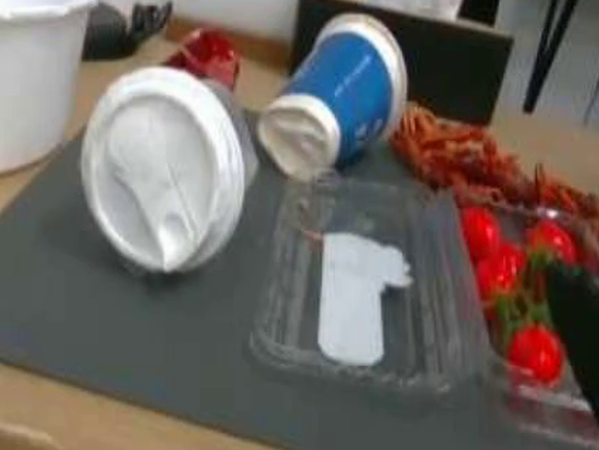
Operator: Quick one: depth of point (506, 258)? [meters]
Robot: Approx. 0.450 meters
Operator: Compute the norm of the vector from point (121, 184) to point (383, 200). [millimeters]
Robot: Approx. 209 millimeters
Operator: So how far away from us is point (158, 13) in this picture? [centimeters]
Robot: Approx. 82.5 centimeters
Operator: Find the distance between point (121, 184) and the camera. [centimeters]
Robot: Approx. 36.6 centimeters
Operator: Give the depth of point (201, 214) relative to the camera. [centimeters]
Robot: Approx. 36.4 centimeters
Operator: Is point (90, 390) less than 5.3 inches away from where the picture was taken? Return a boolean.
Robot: False
